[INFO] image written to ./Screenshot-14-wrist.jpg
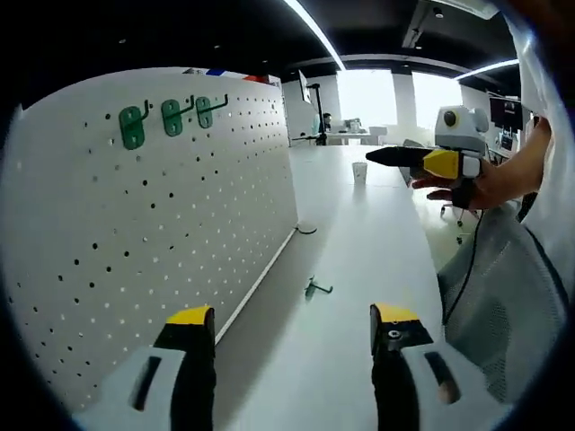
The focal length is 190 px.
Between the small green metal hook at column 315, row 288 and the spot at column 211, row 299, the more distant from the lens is the small green metal hook at column 315, row 288.
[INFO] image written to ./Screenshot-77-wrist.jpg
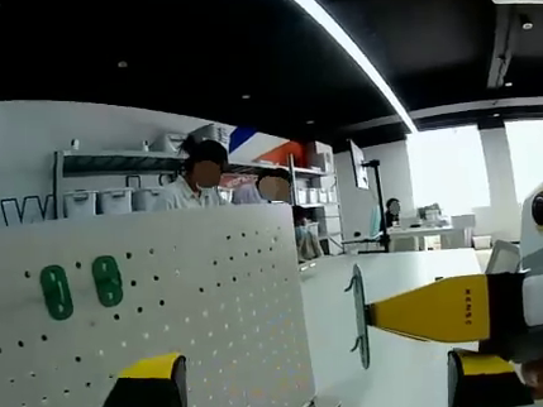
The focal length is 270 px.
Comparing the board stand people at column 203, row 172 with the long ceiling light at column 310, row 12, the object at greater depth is the long ceiling light.
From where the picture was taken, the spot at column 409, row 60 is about 2908mm away.
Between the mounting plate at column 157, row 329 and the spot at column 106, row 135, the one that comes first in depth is the mounting plate at column 157, row 329.
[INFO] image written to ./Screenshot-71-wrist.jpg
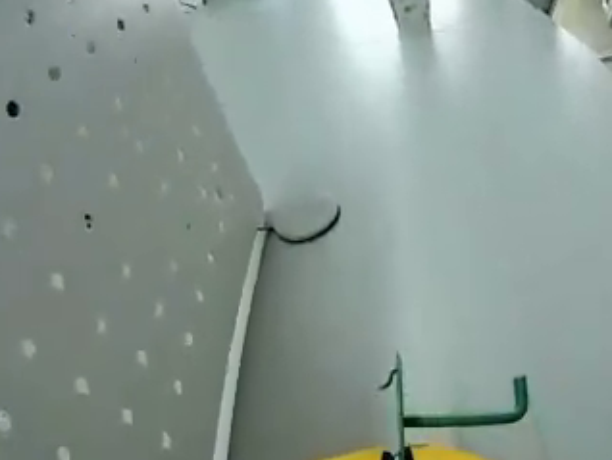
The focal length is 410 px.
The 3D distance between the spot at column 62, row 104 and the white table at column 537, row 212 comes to 267mm.
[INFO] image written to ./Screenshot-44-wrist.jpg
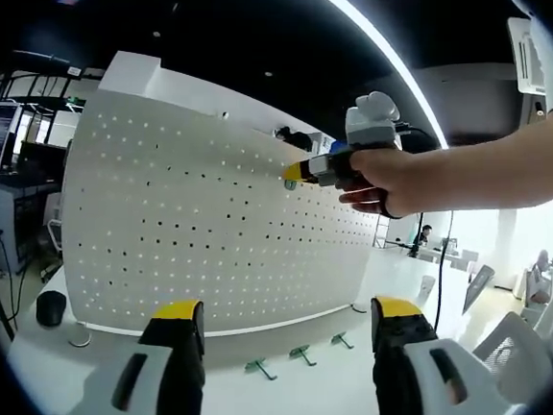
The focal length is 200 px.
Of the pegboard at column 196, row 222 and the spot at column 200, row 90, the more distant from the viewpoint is the spot at column 200, row 90.
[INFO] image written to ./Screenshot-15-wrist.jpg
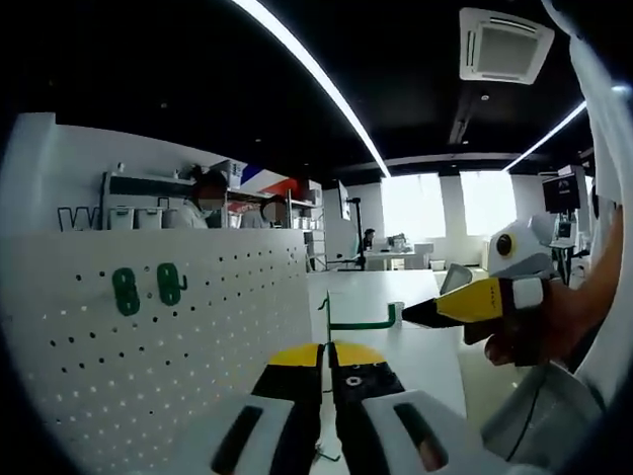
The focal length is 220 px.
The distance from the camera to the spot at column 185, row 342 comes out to 186mm.
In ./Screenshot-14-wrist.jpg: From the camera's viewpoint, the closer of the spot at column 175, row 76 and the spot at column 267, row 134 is the spot at column 175, row 76.
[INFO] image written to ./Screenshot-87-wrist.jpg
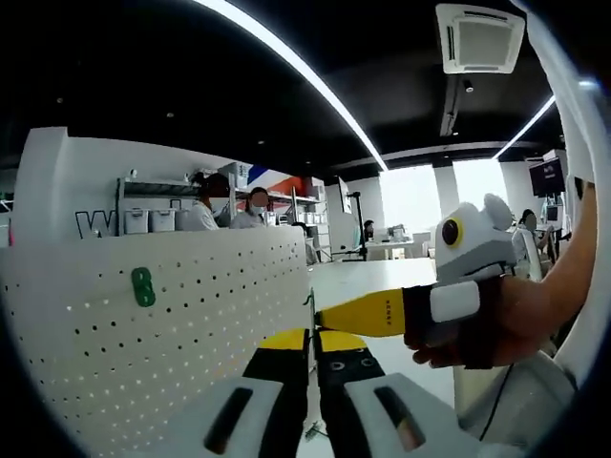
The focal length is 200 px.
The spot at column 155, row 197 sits 2086mm from the camera.
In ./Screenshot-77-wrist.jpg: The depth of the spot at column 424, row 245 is 3777mm.
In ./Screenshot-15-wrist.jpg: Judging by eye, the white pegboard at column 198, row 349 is 199mm from the camera.
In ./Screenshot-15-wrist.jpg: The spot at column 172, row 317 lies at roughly 178mm from the camera.
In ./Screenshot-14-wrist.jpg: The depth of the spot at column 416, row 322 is 73mm.
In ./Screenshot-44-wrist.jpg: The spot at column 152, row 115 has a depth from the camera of 222mm.
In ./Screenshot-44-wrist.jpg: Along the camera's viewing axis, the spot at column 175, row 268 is 270mm out.
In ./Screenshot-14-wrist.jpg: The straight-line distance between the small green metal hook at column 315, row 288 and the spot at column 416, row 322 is 269mm.
